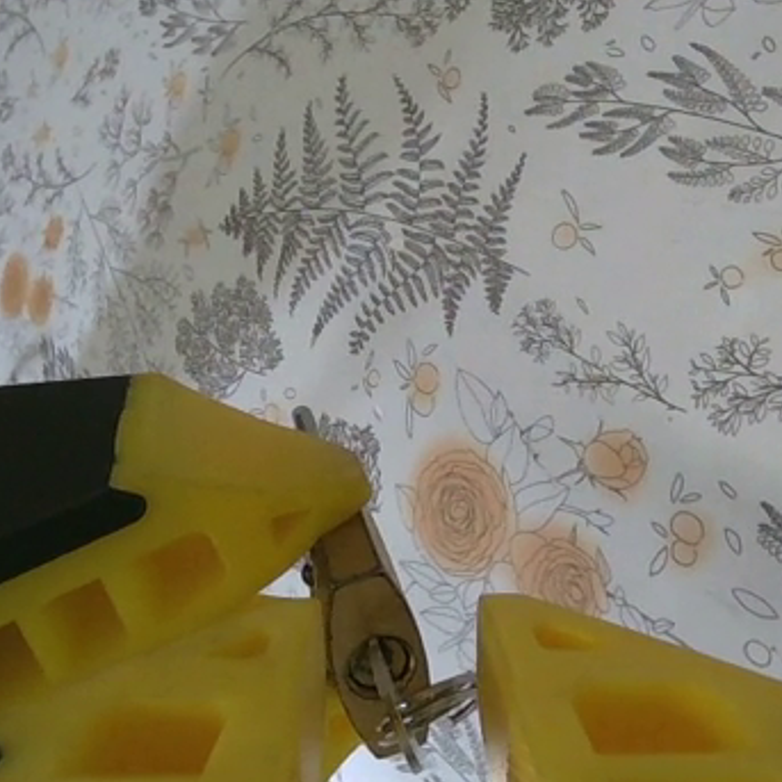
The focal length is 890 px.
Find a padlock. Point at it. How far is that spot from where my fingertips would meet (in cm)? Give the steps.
Where the fingertips would meet: pixel (400, 637), depth ≈ 9.3 cm
Padlock: pixel (365, 591), depth ≈ 11.6 cm
Forward = object depth − fingertip depth = 11.6 − 9.3 = 2.3 cm
Right of the fingertips ≈ -0.4 cm
Down from the fingertips ≈ 0.3 cm
Total distance = √(forward² + right² + down²) = √(2.3² + (-0.4)² + 0.3²) = 2.4 cm
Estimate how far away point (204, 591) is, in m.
0.118
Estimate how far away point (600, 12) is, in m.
0.260
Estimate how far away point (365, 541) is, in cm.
12.1
